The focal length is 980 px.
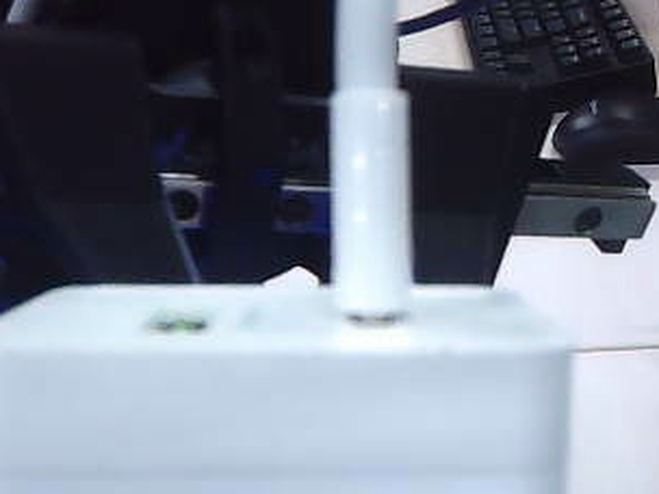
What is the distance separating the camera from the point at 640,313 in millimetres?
588

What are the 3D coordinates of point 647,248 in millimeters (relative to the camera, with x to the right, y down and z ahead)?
(209, 0, 641)

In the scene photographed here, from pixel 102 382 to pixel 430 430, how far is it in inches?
0.90

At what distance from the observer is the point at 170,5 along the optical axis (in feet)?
0.547

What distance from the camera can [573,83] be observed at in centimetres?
77.9

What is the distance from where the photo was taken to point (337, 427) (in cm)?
6.8

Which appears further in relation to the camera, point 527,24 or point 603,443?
point 527,24

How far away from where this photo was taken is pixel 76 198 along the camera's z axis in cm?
13.5

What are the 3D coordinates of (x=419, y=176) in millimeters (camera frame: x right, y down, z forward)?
(15, -12, 163)

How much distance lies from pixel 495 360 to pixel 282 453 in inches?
0.65

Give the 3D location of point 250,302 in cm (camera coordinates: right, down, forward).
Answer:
(-0.7, 0.5, 8.3)

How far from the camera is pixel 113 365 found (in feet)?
0.224

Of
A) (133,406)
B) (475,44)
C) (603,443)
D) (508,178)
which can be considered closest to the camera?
(133,406)

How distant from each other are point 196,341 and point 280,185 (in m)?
0.100

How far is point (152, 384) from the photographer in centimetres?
6.8

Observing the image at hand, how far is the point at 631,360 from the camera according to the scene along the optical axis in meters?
0.555

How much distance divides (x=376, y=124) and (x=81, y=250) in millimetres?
61

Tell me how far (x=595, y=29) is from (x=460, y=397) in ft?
2.684

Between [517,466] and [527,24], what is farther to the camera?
[527,24]

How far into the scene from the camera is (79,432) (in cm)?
6.9

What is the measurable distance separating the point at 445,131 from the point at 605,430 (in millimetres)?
394

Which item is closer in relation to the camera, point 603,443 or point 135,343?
point 135,343

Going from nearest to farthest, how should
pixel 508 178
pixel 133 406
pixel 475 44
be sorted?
pixel 133 406 < pixel 508 178 < pixel 475 44
